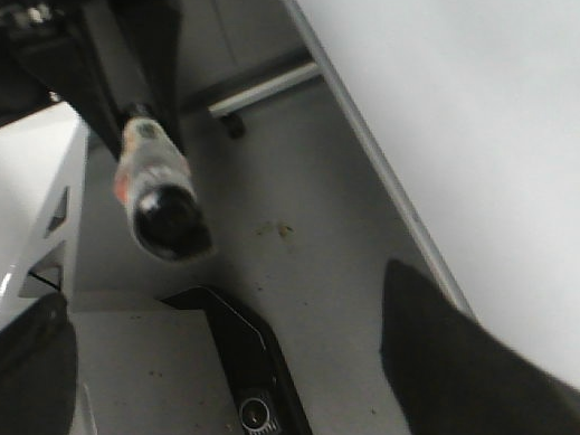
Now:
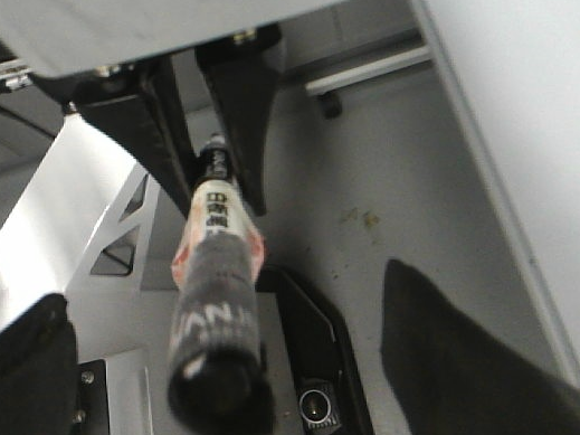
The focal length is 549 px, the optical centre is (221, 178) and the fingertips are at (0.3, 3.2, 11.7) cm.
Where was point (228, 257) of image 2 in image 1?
[161, 148]
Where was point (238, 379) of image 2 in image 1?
[183, 211]
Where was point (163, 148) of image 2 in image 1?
[94, 92]
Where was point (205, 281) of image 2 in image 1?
[145, 154]
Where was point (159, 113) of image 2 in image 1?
[87, 58]
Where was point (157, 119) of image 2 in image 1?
[86, 64]
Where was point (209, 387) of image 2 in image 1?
[161, 216]
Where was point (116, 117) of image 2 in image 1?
[51, 64]
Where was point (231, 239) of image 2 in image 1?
[161, 139]
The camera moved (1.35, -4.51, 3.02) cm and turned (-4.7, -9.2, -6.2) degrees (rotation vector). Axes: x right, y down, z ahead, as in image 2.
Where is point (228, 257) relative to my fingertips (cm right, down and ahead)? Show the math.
Match in image 1: (161, 148)
Lens distortion: small
With the camera's turn undone = (161, 148) rotated by (4.7, 9.2, 6.2) degrees = (255, 101)
Shift in y = 101 − 257 = -156 px
Pixels from centre = 101 − 178 = -77 px
Depth = (focal length × move down − pixels from centre × move ahead) ÷ shift = (549 × (-4.51) − (-77) × 3.02) ÷ (-156) = (-2475.99 − (-232.54)) ÷ (-156) = -2243.45 ÷ (-156) = 14.4 cm
Right of the camera = (x − centre x) × depth ÷ focal length = (228 − 221) × 14.4 ÷ 549 = 0.2 cm
Down from the camera = (y − centre y) × depth ÷ focal length = (257 − 178) × 14.4 ÷ 549 = 2.1 cm
Offset = (right, down, depth) − fingertips = (0.2, 2.1, 14.4) − (0.3, 3.2, 11.7) = (-0.1, -1.1, 2.7) cm
Between the fingers? no
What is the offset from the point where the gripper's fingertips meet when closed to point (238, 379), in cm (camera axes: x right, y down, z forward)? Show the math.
Match in image 1: (183, 211)
Lens distortion: small
With the camera's turn undone = (183, 211) rotated by (4.7, 9.2, 6.2) degrees = (270, 166)
Shift in y = 166 − 379 = -213 px
Pixels from centre = 166 − 178 = -12 px
Depth = (focal length × move down − pixels from centre × move ahead) ÷ shift = (549 × (-4.51) − (-12) × 3.02) ÷ (-213) = (-2475.99 − (-36.24)) ÷ (-213) = -2439.75 ÷ (-213) = 11.5 cm
Right of the camera = (x − centre x) × depth ÷ focal length = (238 − 221) × 11.5 ÷ 549 = 0.4 cm
Down from the camera = (y − centre y) × depth ÷ focal length = (379 − 178) × 11.5 ÷ 549 = 4.2 cm
Offset = (right, down, depth) − fingertips = (0.4, 4.2, 11.5) − (0.3, 3.2, 11.7) = (0.1, 1.0, -0.2) cm
Between the fingers? yes
